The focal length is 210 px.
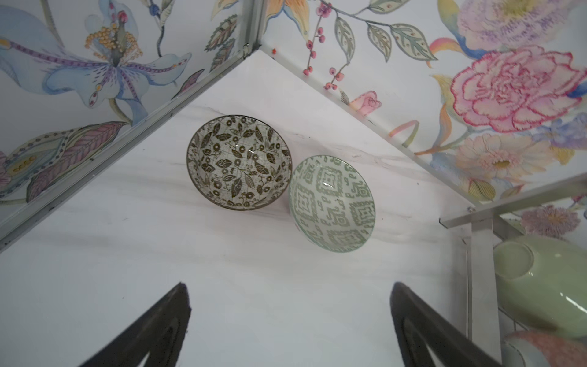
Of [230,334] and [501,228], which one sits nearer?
[230,334]

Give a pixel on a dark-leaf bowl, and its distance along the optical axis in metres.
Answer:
[238,162], 0.284 metres

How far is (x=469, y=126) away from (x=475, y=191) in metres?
0.164

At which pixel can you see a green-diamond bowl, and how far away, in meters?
(332, 203), 0.304 meters

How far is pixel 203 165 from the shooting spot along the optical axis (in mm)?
249

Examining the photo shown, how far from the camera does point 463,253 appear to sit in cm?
36.2

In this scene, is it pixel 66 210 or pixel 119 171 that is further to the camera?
pixel 119 171

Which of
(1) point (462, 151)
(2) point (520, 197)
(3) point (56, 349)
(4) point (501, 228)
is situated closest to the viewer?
(3) point (56, 349)

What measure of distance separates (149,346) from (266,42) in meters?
0.505

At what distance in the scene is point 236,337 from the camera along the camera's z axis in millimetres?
213

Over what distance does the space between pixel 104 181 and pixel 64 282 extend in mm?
96

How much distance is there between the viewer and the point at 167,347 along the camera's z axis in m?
0.081

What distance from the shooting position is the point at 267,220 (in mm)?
275

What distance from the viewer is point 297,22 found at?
0.396 m

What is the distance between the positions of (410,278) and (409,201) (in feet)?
0.418

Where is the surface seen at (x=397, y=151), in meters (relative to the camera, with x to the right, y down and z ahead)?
(0.218, -0.051, 0.421)

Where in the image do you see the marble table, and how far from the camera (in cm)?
(222, 302), 22.2 cm

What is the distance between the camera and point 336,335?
0.798 feet

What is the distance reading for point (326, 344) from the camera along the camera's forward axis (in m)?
0.237

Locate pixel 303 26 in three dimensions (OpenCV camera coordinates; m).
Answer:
(0.024, -0.273, 0.397)
